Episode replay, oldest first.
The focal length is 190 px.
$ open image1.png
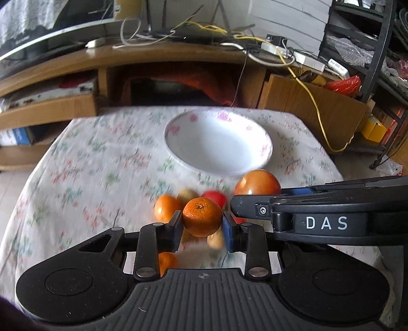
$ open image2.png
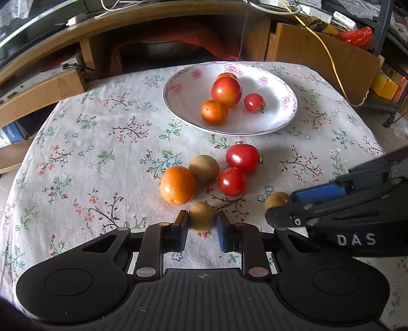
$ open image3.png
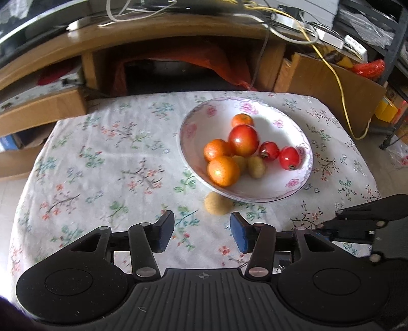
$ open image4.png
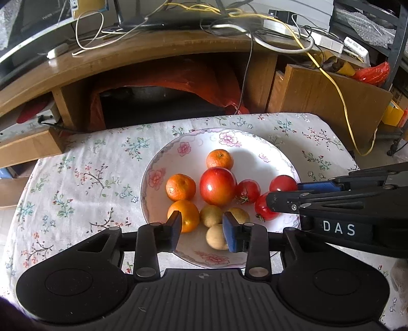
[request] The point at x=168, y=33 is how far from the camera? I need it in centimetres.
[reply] Approx. 27.8 cm
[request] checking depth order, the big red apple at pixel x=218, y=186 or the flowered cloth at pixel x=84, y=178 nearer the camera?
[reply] The big red apple
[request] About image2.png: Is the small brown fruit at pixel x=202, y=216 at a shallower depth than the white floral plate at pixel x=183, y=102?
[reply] Yes
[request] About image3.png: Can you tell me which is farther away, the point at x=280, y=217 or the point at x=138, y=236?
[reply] The point at x=280, y=217
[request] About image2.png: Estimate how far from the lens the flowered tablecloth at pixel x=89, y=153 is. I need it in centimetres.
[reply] Approx. 21.0 cm
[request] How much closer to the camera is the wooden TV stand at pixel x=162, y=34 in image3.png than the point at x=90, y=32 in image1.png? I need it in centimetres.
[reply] 28.1 cm
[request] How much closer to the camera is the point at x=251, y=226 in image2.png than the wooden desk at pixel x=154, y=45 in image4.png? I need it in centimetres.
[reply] 11.9 cm
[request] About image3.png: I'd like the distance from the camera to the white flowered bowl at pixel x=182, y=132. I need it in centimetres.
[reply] Approx. 23.6 cm
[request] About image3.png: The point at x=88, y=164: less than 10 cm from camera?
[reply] No
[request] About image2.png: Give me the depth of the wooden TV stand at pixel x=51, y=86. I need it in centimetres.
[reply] Approx. 26.4 cm
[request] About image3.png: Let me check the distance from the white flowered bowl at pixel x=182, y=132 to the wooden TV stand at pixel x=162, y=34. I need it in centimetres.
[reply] Approx. 17.7 cm
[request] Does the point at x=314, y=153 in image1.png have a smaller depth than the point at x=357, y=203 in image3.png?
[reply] No
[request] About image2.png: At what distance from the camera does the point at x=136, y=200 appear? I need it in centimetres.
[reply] Approx. 17.9 cm
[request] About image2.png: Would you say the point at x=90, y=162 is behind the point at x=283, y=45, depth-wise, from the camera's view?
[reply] No
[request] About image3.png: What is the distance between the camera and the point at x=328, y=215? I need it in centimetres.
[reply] Approx. 21.5 cm
